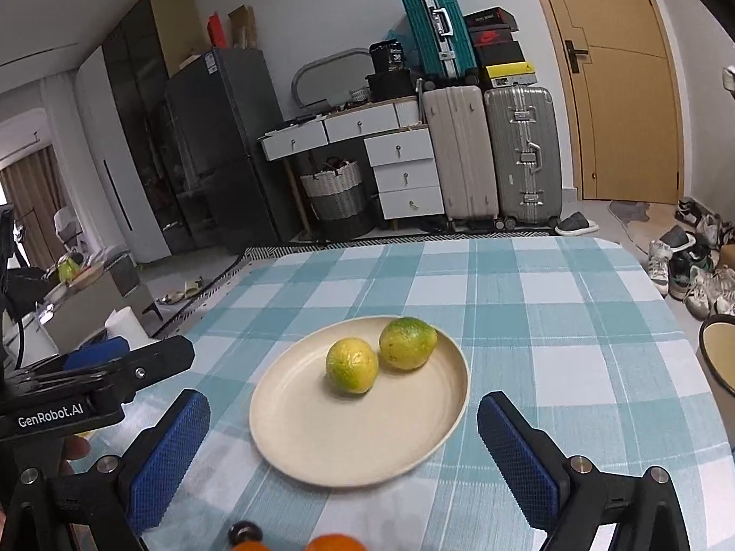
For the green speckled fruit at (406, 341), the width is 0.05 metres.
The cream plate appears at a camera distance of 0.27 metres.
